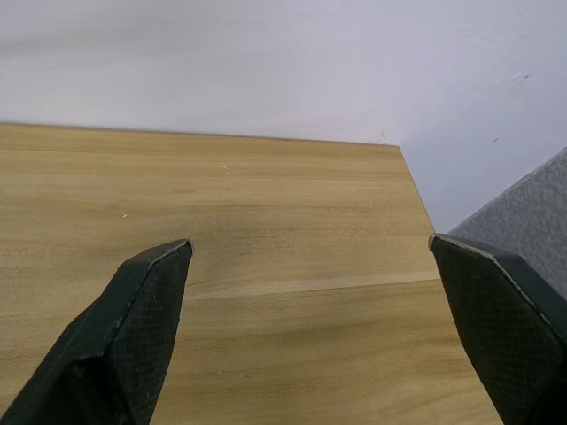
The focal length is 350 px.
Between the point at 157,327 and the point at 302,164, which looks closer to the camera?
the point at 157,327

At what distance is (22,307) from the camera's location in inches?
5.39

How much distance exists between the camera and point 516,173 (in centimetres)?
36.4

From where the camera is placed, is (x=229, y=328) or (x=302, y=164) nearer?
(x=229, y=328)

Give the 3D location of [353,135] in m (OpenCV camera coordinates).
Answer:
(0.050, -0.054, 0.249)

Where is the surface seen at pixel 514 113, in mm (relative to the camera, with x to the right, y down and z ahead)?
(182, -76, 269)

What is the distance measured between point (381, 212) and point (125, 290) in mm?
181

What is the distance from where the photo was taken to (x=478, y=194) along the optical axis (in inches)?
15.56

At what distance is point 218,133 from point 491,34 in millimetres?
174

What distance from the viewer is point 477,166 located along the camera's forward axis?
0.331 metres

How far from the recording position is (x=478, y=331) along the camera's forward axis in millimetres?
77

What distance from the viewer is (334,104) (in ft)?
0.722

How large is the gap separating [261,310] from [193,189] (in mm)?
81

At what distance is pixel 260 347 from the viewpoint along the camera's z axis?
13.9 centimetres

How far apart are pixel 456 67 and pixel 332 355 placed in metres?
0.190

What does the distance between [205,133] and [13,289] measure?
0.428 feet

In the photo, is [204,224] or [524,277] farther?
[204,224]

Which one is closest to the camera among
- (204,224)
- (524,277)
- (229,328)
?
(524,277)

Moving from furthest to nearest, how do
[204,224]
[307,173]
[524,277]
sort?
[307,173] → [204,224] → [524,277]

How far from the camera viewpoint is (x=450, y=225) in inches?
18.24

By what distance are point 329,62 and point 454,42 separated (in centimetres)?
7.5

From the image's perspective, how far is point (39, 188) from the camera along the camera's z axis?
0.570 feet

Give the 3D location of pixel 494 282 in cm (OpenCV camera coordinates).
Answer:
(4.5, 1.5, 7.2)
